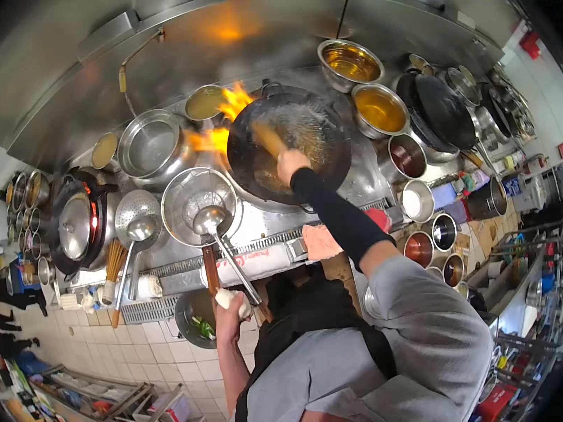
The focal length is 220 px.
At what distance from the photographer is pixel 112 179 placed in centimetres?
80.5

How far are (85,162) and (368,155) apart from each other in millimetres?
1479

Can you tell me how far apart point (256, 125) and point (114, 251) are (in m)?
0.80

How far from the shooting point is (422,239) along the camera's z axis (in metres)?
0.75

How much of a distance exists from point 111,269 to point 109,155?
1.817 feet

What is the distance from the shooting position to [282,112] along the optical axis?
2.615 ft

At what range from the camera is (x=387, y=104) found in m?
0.77

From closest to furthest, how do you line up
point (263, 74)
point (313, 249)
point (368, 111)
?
1. point (313, 249)
2. point (368, 111)
3. point (263, 74)

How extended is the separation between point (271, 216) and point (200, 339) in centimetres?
68.0

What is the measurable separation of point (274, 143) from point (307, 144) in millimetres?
161

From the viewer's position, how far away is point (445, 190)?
810 mm

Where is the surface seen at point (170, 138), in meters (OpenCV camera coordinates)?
(-0.488, -0.325, 0.829)

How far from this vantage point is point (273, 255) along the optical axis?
708 mm

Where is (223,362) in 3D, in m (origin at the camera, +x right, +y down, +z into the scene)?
(-0.136, 0.369, 0.419)

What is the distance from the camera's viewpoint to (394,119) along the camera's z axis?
2.542 feet

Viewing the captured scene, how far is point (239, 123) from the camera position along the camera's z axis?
74.1 centimetres

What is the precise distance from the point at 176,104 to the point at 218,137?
1.556ft

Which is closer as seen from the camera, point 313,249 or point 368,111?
point 313,249

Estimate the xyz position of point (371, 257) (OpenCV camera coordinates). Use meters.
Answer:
(0.173, 0.089, 0.383)

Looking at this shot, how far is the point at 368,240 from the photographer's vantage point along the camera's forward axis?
17.23 inches

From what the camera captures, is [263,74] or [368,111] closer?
[368,111]

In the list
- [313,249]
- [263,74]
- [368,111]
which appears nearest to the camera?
[313,249]
